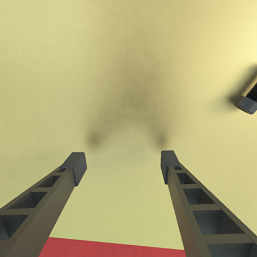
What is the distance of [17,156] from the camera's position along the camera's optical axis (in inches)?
4.72

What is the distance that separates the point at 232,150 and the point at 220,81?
52mm

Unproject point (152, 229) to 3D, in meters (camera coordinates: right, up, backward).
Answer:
(0.024, -0.095, -0.139)

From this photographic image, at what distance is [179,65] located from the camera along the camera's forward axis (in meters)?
0.087

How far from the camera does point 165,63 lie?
0.087 metres

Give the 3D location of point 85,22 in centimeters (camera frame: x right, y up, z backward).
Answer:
(-2.3, 5.8, -8.4)

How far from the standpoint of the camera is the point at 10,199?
13.7cm

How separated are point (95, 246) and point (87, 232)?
25mm

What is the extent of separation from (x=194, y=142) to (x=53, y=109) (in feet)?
0.325

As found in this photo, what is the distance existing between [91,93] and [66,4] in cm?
4.7

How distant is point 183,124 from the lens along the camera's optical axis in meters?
0.099

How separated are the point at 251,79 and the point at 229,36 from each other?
0.094 ft

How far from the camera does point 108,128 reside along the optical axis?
10.5 cm

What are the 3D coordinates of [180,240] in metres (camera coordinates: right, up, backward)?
(0.052, -0.109, -0.142)

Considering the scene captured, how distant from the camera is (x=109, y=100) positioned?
9.8 cm

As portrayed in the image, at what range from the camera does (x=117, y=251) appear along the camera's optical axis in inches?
6.17

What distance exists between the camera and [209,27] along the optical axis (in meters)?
0.078
